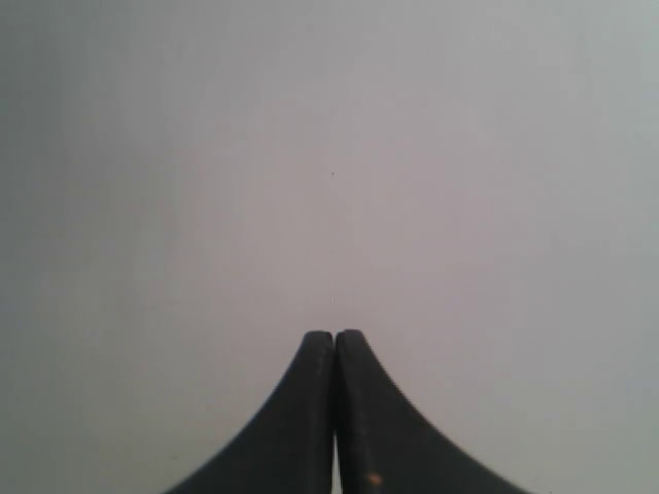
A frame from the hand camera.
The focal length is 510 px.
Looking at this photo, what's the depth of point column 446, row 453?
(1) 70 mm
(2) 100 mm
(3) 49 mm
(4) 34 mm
1
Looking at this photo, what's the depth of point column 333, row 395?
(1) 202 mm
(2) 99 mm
2
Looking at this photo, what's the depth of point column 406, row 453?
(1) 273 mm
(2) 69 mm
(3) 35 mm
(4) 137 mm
2
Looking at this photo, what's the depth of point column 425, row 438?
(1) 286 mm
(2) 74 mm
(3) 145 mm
2
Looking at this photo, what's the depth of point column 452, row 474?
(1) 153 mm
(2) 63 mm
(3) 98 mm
2
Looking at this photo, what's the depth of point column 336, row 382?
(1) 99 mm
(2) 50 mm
1
